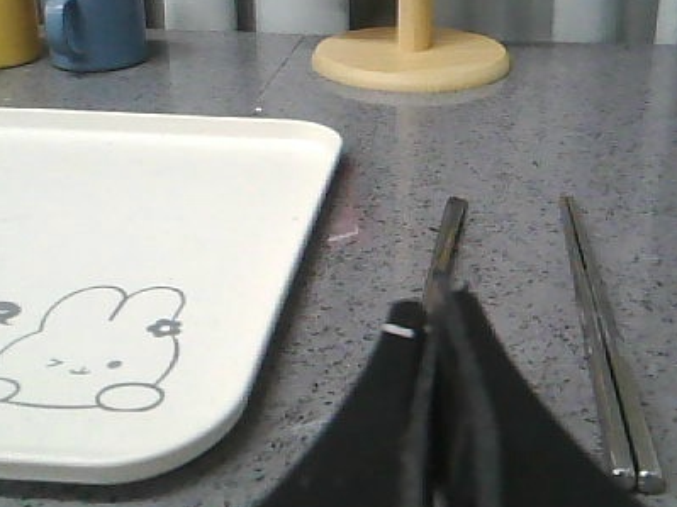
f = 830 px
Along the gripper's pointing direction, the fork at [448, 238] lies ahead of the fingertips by 22.7 centimeters.
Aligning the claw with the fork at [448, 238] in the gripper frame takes 0.7 centimeters to the right and 10.0 centimeters down.
